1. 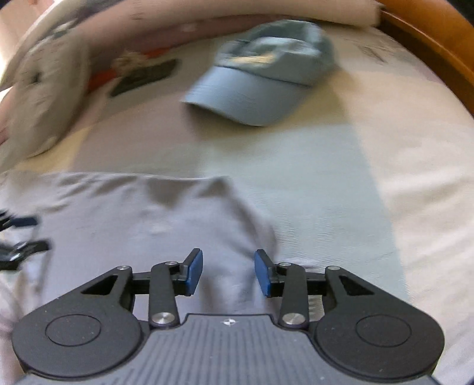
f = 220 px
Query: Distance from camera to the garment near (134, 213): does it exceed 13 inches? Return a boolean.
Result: false
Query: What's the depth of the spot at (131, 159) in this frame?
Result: about 11.0 inches
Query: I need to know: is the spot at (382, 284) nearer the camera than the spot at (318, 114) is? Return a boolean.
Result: true
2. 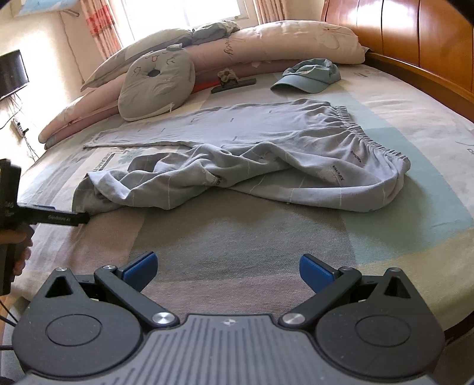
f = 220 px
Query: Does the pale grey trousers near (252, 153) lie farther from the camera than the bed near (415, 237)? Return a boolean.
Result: true
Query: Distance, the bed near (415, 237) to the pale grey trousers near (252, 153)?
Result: about 8.7 inches
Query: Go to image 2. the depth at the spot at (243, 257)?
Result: about 8.0 inches
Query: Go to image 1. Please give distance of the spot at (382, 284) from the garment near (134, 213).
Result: about 10.1 inches
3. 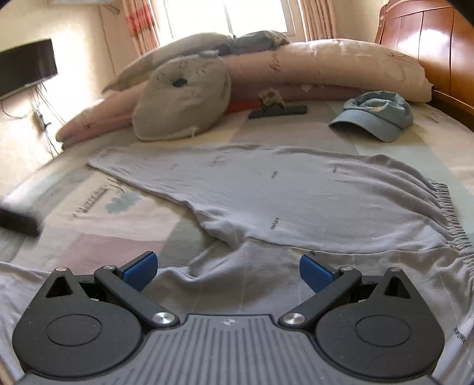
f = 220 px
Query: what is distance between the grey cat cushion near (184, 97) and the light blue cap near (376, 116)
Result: about 18.6 inches
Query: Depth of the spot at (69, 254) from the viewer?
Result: about 9.6 inches
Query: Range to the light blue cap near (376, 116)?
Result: about 13.8 inches
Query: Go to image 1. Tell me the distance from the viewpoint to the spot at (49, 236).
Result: about 9.8 inches
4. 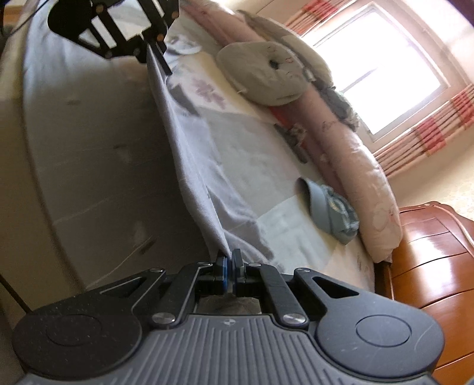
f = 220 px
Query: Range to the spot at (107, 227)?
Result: about 6.4 inches
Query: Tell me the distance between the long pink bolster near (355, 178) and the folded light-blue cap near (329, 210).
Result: about 12.0 inches
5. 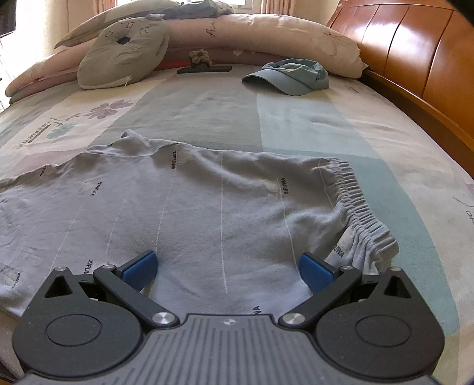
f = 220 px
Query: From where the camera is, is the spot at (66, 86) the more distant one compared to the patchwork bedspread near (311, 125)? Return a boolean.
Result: true
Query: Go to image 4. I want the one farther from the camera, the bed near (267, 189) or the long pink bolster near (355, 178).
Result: the long pink bolster
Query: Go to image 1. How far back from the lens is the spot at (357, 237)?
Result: about 6.7 inches
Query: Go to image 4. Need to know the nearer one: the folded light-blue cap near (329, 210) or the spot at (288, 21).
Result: the folded light-blue cap near (329, 210)
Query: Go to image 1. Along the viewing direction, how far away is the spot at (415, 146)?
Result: about 7.8 inches
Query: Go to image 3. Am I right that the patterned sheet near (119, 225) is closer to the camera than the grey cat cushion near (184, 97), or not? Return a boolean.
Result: true
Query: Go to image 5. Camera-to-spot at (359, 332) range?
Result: about 1.7 inches
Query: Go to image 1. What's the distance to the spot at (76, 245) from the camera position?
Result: about 8.9 inches
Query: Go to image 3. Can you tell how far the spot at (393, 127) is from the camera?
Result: about 13.3 inches
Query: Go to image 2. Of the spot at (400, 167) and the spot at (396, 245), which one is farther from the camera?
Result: the spot at (400, 167)
